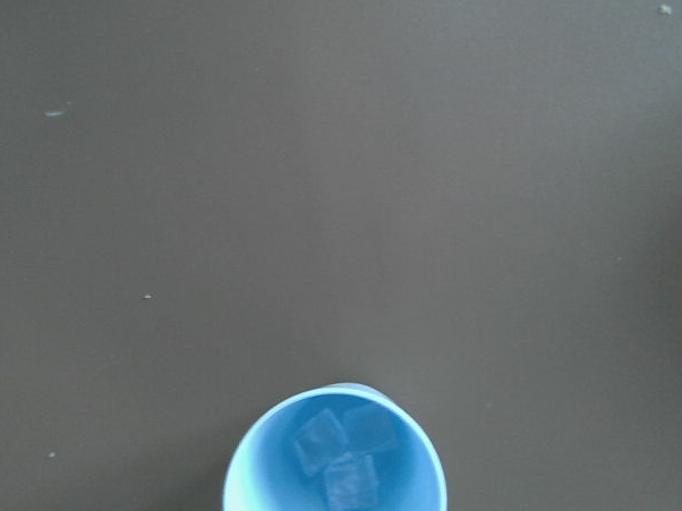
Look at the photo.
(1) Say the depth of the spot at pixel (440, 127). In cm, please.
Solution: 27.6 cm
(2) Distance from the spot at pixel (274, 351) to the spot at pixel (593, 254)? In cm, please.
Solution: 17.0 cm
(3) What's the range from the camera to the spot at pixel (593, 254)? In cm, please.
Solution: 26.3 cm
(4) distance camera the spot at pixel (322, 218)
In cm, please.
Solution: 27.6 cm
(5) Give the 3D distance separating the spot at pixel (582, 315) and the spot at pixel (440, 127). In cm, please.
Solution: 12.1 cm
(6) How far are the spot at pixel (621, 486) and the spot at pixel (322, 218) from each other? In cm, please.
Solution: 19.8 cm
